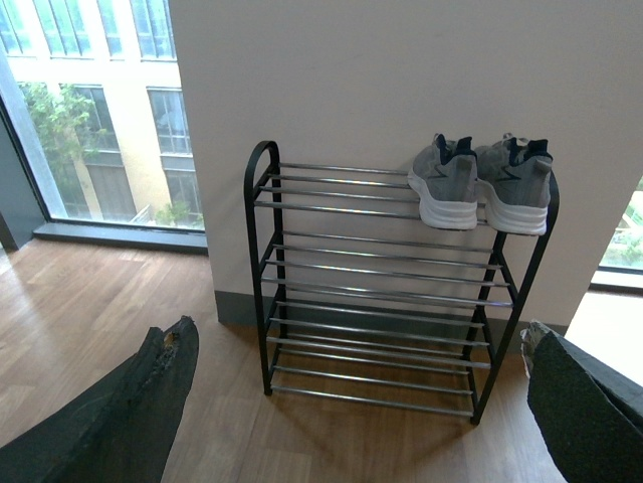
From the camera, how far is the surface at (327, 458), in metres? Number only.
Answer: 0.784
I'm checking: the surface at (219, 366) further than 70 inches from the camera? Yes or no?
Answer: No.
